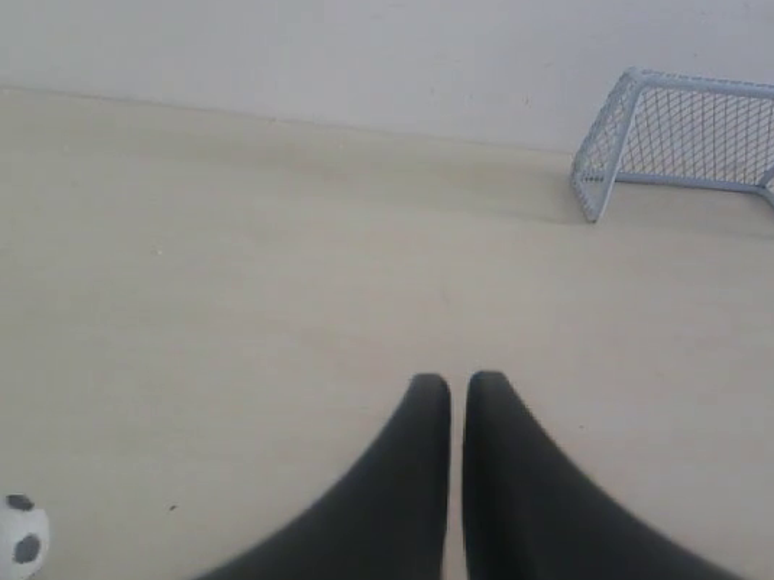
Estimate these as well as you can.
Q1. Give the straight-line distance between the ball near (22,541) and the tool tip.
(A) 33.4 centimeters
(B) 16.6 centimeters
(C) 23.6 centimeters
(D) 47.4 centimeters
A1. C

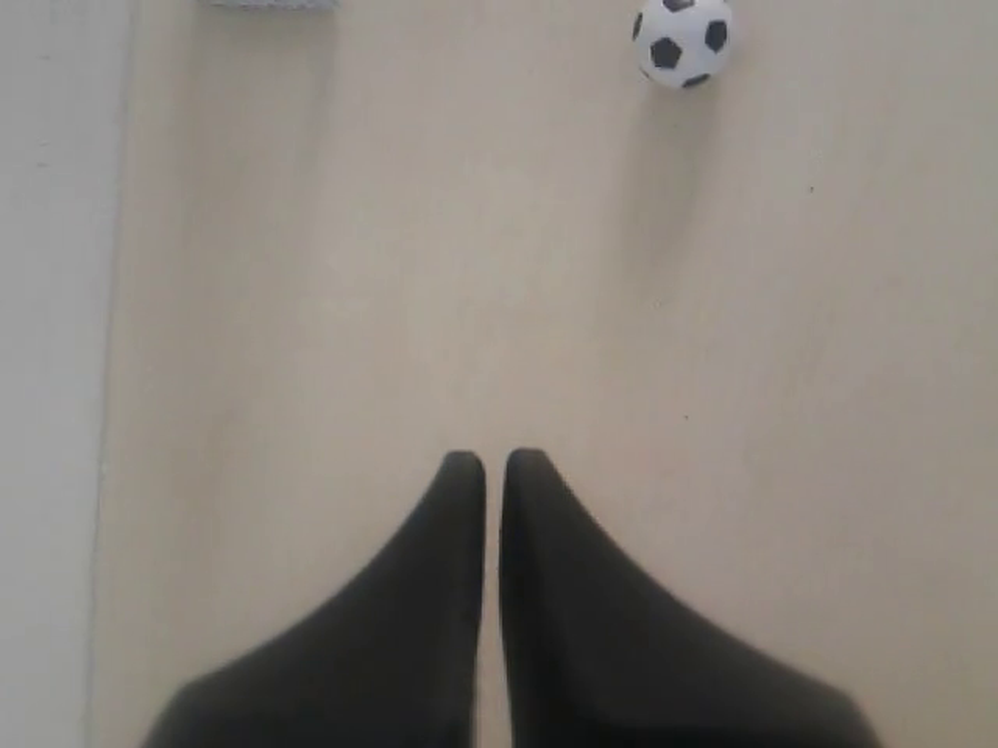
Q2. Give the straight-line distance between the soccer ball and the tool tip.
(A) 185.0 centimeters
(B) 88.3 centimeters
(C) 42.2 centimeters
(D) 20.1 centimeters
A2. D

